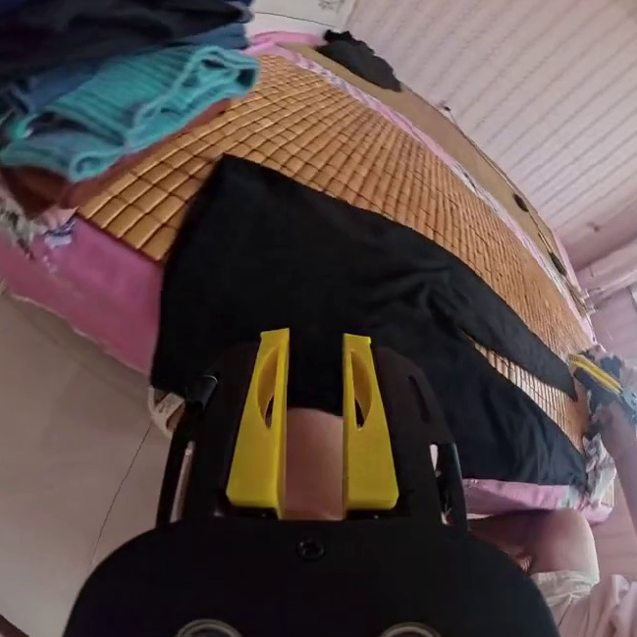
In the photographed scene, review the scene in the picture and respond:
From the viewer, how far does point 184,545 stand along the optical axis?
0.041 meters

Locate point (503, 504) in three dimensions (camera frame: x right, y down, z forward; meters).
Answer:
(0.388, 0.384, 0.417)

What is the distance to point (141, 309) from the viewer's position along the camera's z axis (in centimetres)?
24.8

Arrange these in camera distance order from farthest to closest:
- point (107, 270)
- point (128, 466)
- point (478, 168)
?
1. point (478, 168)
2. point (128, 466)
3. point (107, 270)

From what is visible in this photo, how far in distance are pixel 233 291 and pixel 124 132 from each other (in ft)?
0.550

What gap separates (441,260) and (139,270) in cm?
44.2

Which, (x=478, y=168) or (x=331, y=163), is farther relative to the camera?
(x=478, y=168)

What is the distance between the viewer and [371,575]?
0.038 m

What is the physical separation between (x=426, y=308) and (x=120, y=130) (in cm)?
38.3

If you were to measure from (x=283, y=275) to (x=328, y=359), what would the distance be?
10.0 centimetres

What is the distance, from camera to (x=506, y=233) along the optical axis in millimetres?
824

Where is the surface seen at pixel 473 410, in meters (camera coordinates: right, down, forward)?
(0.220, 0.129, 0.341)

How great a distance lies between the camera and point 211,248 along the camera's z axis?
0.263m

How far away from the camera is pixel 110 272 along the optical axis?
23.2cm

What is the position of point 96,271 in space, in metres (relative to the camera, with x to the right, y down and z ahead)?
(-0.230, -0.052, 0.231)

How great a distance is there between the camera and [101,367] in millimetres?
505

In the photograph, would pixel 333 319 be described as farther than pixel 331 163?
No

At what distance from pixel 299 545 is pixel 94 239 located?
31.5 centimetres

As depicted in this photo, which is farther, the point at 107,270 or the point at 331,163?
the point at 331,163

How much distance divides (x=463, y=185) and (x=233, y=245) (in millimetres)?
866

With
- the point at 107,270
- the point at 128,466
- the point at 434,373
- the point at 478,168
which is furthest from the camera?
the point at 478,168

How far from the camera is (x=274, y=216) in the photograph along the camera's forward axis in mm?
315

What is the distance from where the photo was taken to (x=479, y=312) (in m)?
0.445
